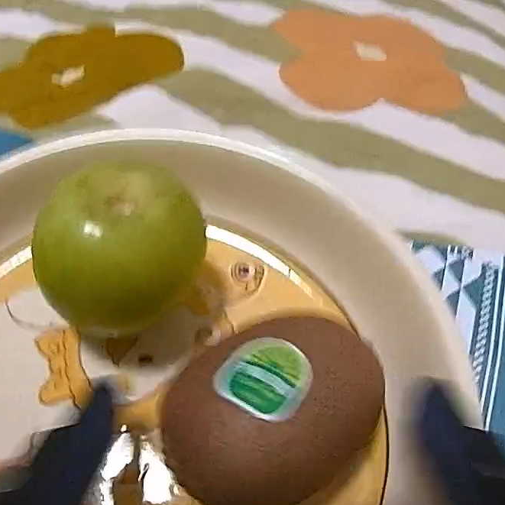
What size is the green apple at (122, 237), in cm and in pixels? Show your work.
Real span: about 5.2 cm
Edge pixels: (53, 307), (180, 180)
Apparent span = sqrt((180 - 53)^2 + (307 - 180)^2) = 180 px
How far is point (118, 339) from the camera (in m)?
0.150
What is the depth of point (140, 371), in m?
0.145
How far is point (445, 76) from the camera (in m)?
0.590
